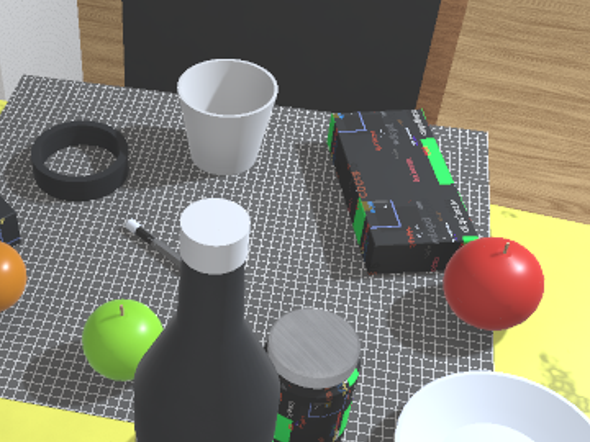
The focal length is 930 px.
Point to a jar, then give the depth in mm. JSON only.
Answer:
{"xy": [313, 380], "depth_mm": 599}

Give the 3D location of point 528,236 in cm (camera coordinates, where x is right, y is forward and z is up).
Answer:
(20.1, 86.0, -1.5)

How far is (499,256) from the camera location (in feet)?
2.418

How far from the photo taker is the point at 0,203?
772mm

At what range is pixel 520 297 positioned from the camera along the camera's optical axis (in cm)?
73.0

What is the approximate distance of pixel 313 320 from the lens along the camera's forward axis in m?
0.630

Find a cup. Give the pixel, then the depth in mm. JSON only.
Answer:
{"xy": [226, 95], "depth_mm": 904}

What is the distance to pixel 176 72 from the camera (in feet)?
7.288

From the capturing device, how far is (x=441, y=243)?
0.792 m

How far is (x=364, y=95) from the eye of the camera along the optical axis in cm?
214.9

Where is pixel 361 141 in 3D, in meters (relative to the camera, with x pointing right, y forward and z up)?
(0.059, 0.881, 0.072)

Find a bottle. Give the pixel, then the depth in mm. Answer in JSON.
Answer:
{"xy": [205, 421], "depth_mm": 442}

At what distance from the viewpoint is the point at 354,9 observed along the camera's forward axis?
6.611 feet
